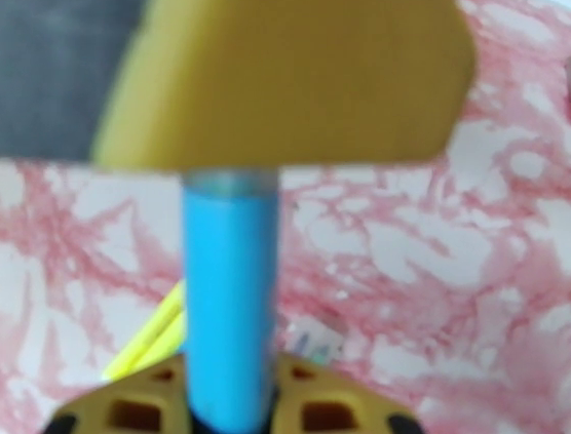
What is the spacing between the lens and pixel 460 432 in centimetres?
21.1

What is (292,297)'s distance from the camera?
27.3 centimetres

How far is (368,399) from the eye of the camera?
0.069m

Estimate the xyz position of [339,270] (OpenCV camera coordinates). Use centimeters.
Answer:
(3.5, 3.5, 27.5)

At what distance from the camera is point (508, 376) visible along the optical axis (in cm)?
21.9

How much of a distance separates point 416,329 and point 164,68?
25.2 cm

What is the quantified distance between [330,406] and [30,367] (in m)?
0.301

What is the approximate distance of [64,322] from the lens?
29.0 centimetres

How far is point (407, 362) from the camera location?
0.239 m

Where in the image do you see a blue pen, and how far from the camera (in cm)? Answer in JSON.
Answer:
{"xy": [230, 280], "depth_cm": 5.3}

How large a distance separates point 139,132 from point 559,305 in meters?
0.287

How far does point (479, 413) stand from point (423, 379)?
0.045 metres

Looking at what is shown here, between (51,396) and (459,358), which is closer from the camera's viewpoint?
(459,358)

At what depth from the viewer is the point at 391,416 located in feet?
0.213

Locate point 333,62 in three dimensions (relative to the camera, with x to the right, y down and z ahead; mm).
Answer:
(4, -12, 31)

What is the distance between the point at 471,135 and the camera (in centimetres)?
30.1

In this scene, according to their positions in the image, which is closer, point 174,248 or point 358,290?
point 358,290
